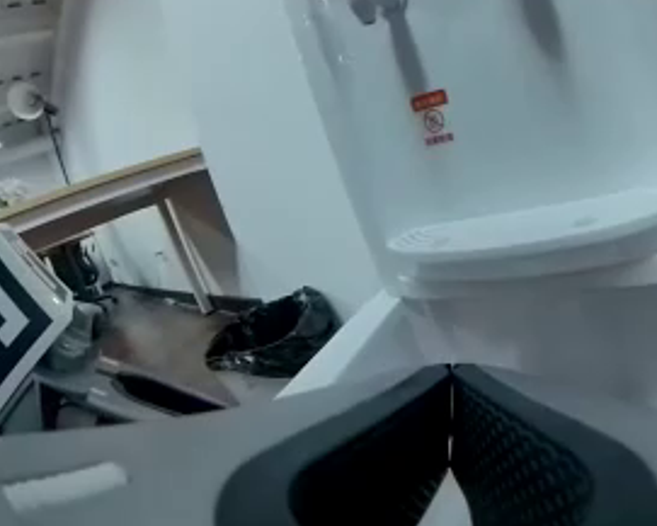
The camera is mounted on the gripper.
As far as I can tell, point column 180, row 226 is 194 cm from the camera.
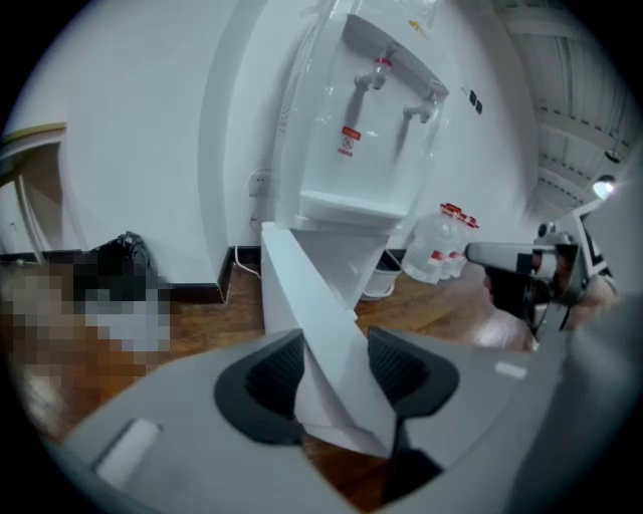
As far as I can tell, point column 398, row 300 is 68 cm from the camera.
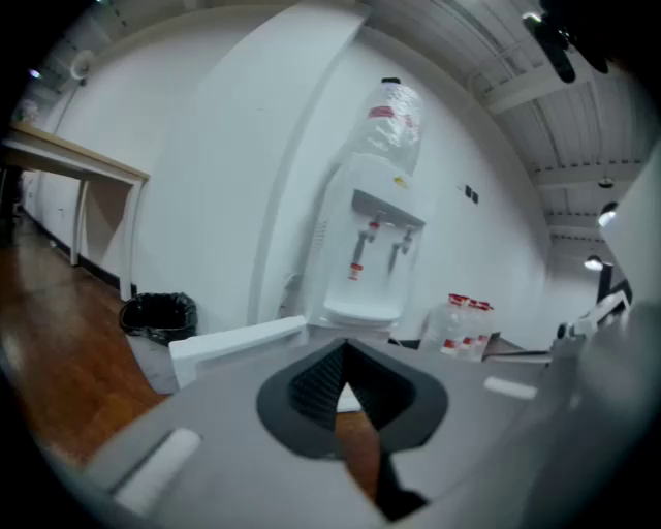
As far as I can tell, point column 370, row 309 is 41 cm from the camera.
